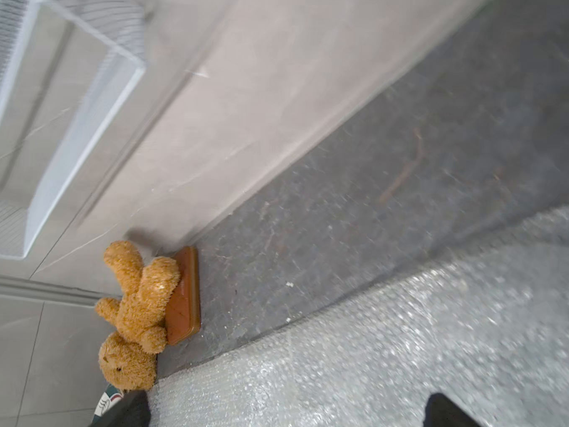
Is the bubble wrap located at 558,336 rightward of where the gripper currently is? Yes
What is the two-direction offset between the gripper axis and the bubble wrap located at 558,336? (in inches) Move 9.3 inches right and 3.7 inches down.
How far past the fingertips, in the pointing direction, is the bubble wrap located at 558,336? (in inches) The bubble wrap located at 558,336: 5.1 inches.
